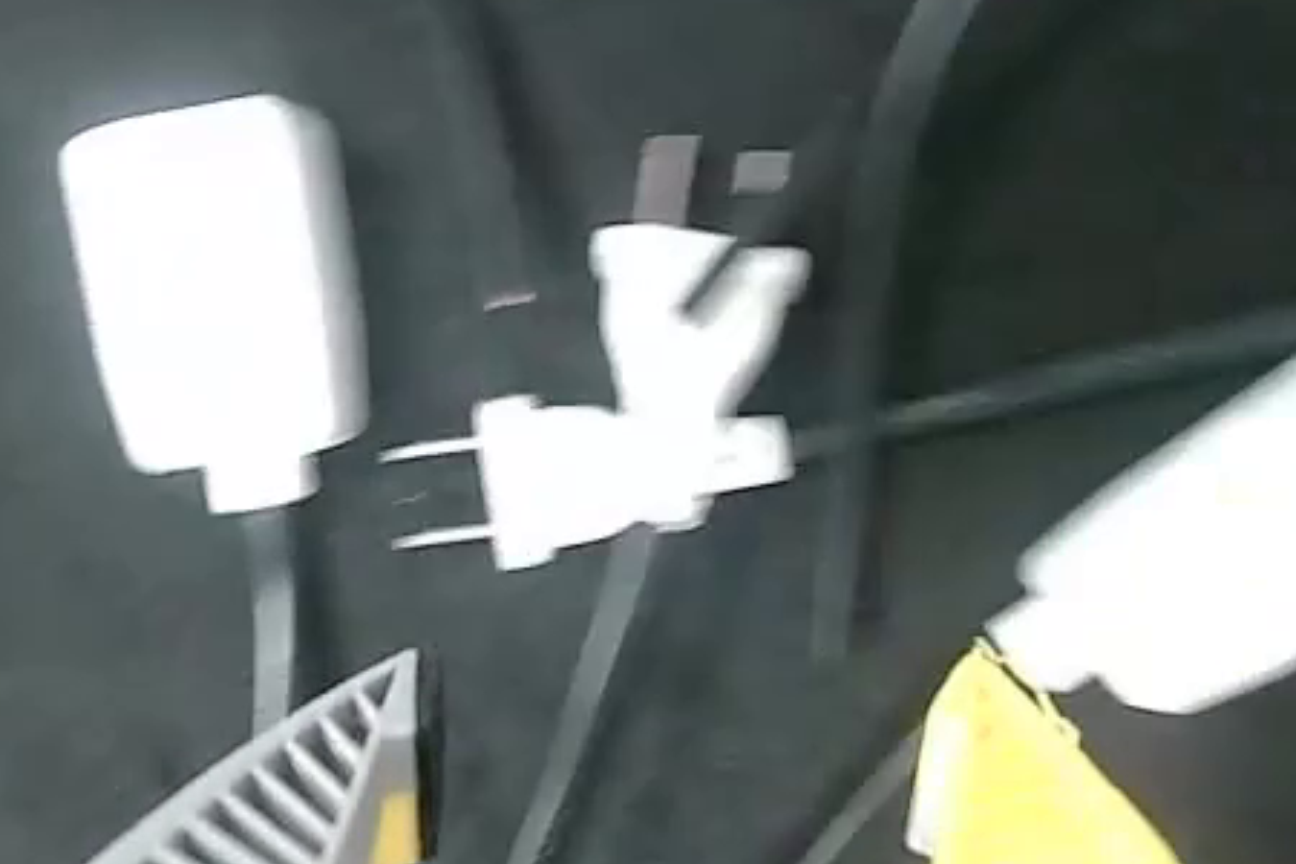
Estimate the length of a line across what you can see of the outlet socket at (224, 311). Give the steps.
Physical size ~ 5.9 cm
Edges: (188, 106), (259, 509)
Size in pixels = sqrt((259 - 188)**2 + (509 - 106)**2) = 409 px
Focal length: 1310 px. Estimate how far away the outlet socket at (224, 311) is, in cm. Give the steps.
Distance = focal length * physical size / size in pixels = 1310 * 5.9 / 409 = 18.9 cm
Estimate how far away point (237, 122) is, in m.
0.182
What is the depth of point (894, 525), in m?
0.183
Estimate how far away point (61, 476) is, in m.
0.214
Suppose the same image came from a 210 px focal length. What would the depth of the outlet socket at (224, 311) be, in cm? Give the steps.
Distance = focal length * physical size / size in pixels = 210 * 5.9 / 409 = 3.0 cm
